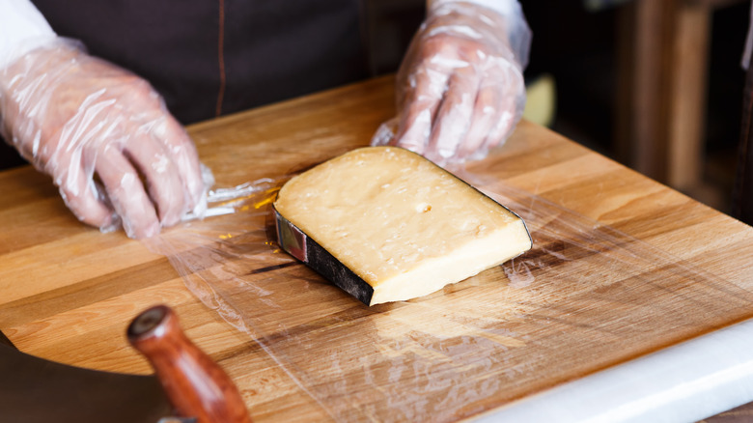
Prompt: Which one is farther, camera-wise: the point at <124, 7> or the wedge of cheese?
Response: the point at <124, 7>

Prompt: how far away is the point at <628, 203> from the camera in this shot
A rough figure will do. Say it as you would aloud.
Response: eighty-five centimetres

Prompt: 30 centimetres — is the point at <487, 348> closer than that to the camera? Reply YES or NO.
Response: NO

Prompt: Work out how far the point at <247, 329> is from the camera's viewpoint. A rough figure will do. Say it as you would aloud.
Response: seventy-six centimetres

